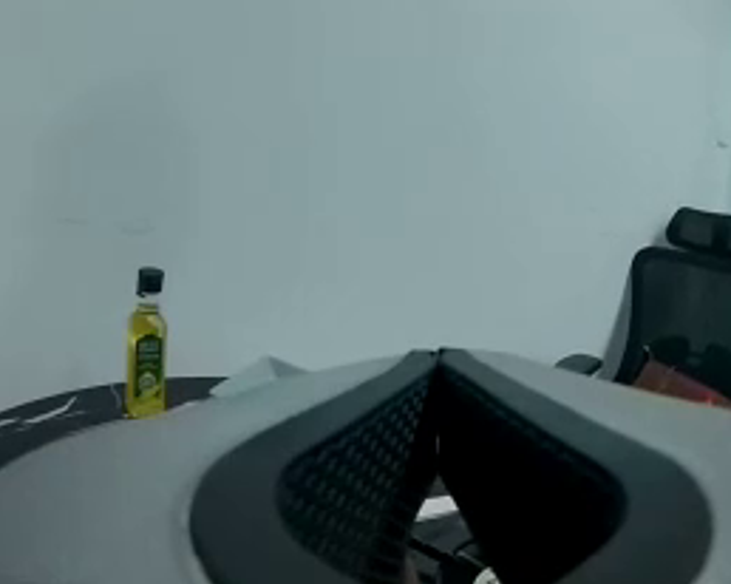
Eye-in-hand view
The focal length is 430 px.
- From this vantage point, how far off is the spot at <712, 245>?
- about 116.9 centimeters
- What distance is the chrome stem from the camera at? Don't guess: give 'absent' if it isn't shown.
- absent
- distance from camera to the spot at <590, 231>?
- about 119.1 centimeters
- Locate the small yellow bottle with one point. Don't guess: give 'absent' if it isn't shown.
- <145, 350>
